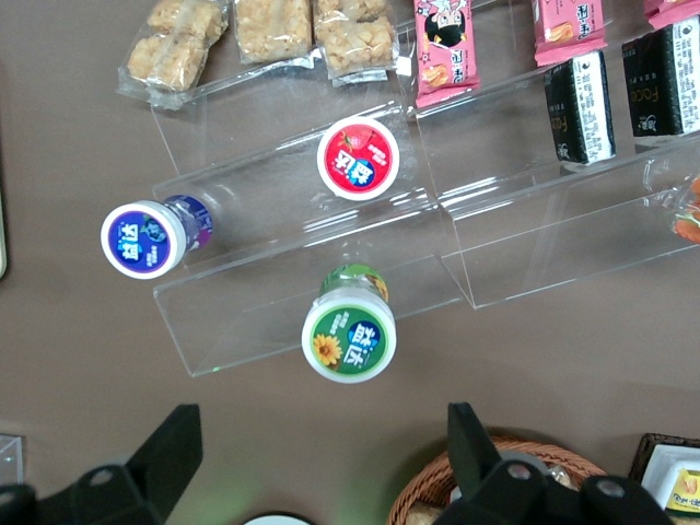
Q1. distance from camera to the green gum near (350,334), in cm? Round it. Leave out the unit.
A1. 24

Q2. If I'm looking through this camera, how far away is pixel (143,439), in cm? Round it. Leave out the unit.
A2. 54

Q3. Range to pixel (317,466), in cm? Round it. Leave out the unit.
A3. 54

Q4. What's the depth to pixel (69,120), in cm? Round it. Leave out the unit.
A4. 44

